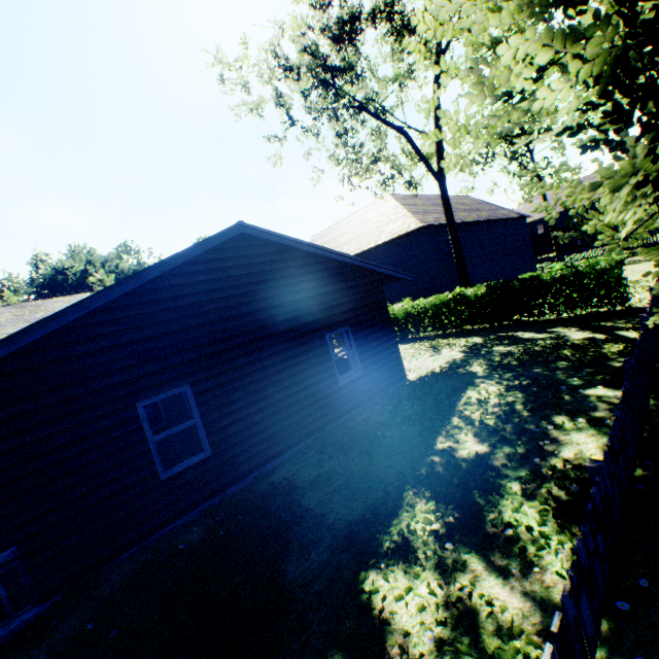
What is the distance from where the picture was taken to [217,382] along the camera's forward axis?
290 inches

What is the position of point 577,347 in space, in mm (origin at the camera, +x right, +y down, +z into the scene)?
(6512, 474, 8664)

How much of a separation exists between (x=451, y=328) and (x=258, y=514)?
13917 millimetres

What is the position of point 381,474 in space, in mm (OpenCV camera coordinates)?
(856, 2381, 5422)

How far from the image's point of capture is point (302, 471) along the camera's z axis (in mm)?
6484

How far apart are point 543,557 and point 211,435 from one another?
6.11 meters

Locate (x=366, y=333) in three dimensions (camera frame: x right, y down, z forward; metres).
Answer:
(1.19, 0.12, 10.70)

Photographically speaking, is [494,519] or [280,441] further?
[280,441]

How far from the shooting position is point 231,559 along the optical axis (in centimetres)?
445

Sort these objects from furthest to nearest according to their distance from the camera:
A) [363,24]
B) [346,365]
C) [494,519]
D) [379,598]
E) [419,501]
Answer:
[363,24], [346,365], [419,501], [494,519], [379,598]

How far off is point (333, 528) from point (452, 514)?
160cm

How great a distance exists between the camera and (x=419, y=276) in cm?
2186

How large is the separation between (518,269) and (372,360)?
26.9 metres

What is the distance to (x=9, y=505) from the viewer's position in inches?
199

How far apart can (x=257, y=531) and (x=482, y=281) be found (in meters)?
25.4

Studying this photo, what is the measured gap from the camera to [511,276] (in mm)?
29578

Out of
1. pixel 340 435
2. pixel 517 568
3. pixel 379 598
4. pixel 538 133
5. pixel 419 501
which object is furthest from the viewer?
pixel 538 133

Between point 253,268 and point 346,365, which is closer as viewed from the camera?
point 253,268

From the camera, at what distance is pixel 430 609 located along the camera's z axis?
9.96ft

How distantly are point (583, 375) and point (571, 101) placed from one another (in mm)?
7575

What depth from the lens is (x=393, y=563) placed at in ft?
11.9

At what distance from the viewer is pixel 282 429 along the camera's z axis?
8273mm

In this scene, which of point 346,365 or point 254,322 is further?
point 346,365
